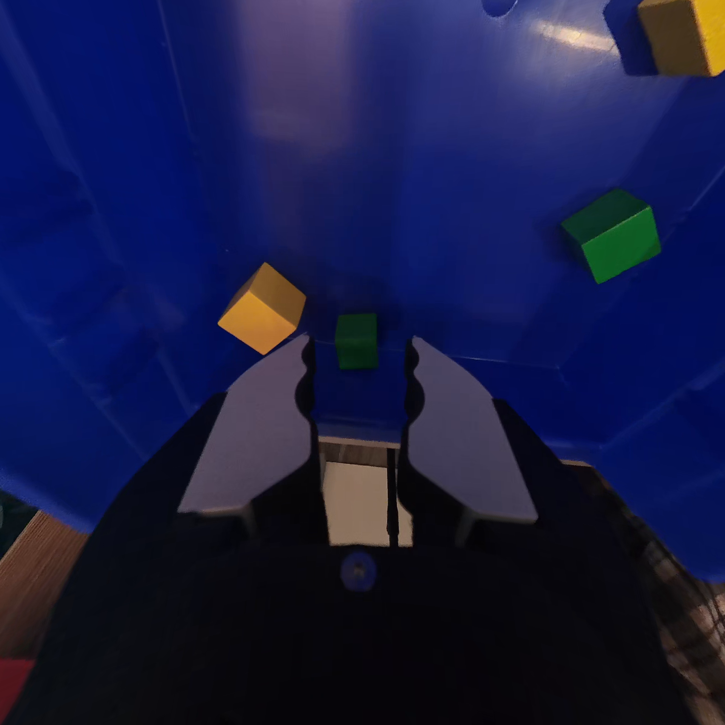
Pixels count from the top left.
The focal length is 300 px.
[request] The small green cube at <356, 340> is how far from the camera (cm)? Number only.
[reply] 13.9
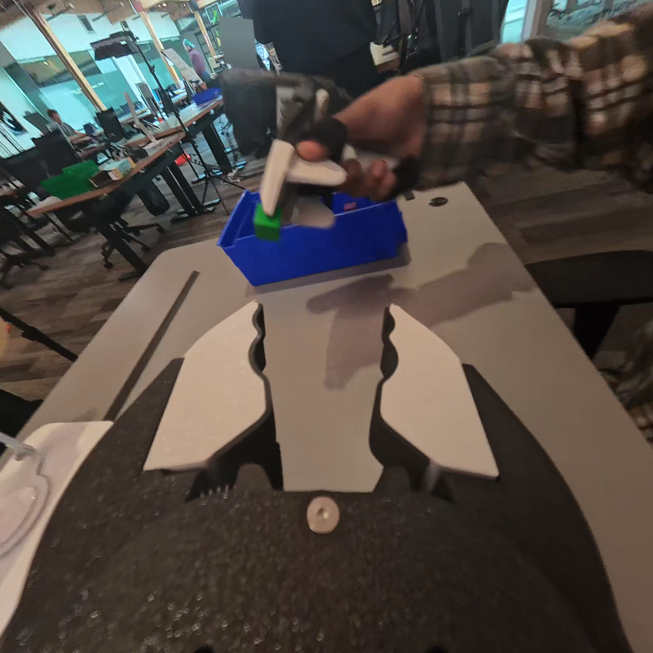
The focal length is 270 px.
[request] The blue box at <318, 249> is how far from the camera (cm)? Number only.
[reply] 44.0
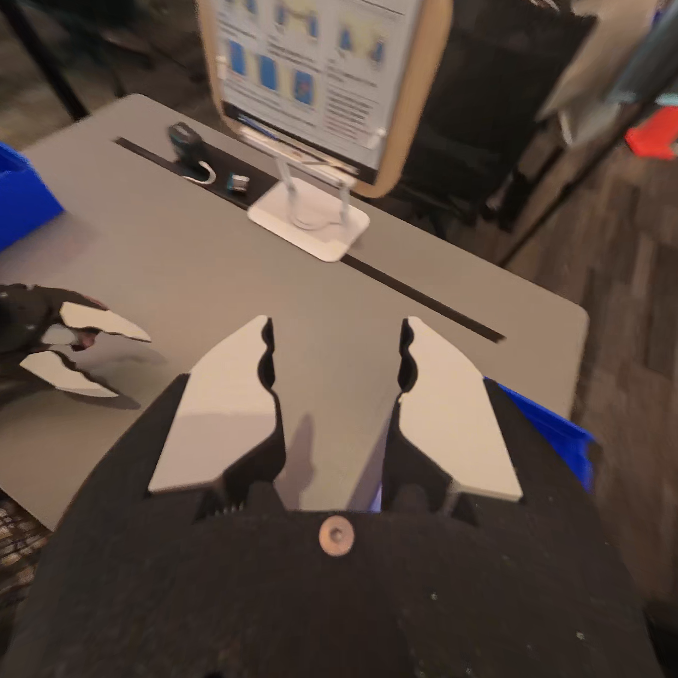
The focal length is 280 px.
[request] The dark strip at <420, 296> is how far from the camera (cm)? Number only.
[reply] 55.8
